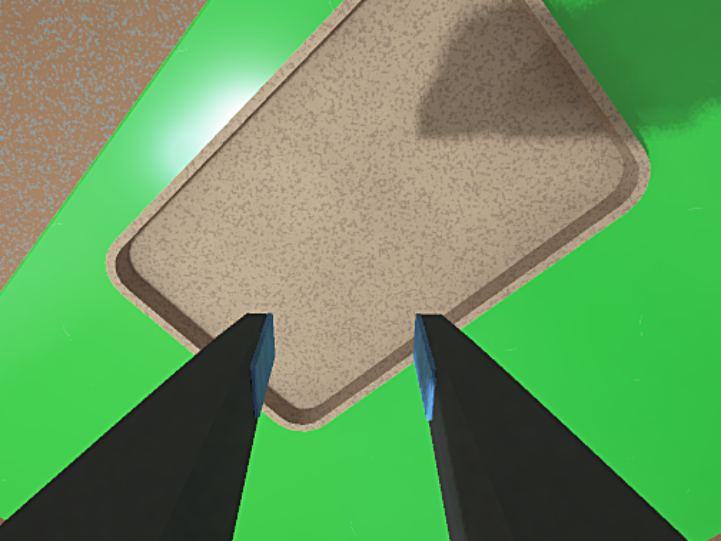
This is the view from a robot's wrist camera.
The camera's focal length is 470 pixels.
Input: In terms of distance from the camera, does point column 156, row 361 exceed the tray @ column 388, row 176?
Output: Yes.
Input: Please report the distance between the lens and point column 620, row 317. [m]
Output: It's 0.343 m away.
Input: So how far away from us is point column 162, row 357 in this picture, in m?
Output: The depth is 0.358 m.
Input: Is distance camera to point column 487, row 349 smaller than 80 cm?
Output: Yes.
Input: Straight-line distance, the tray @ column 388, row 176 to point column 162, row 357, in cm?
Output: Somewhere around 22.2 cm.
